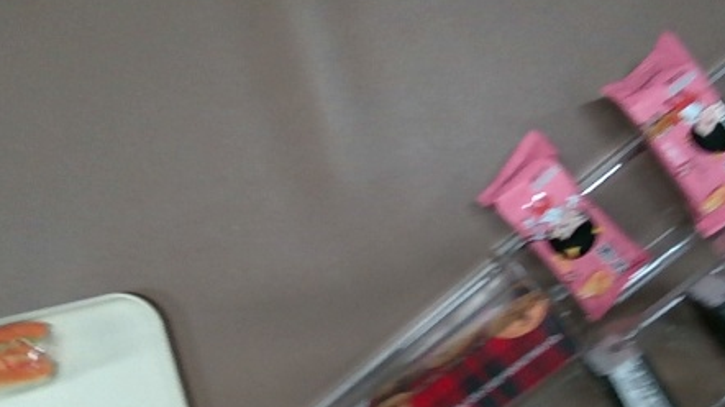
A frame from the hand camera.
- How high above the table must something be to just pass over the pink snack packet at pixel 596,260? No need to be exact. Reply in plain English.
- It reaches 3 in.
